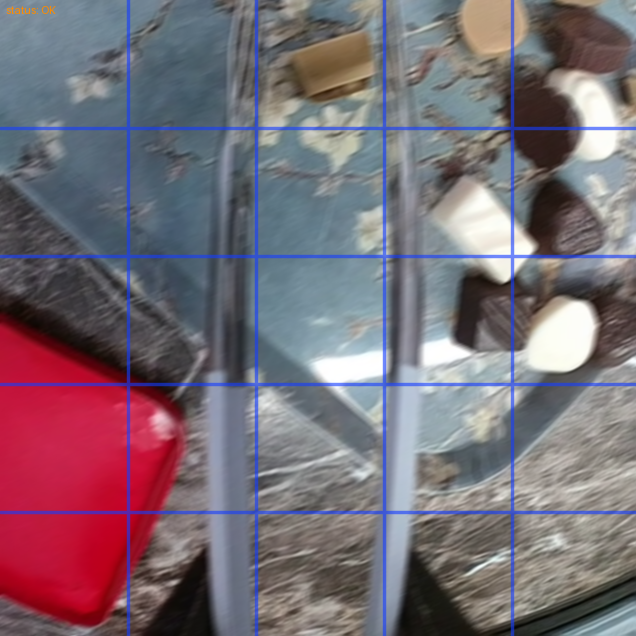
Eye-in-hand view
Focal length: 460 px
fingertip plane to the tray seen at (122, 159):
8.8 centimeters.
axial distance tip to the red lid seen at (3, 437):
7.4 centimeters.
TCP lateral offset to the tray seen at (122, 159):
6.2 centimeters to the left.
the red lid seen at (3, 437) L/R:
Left.
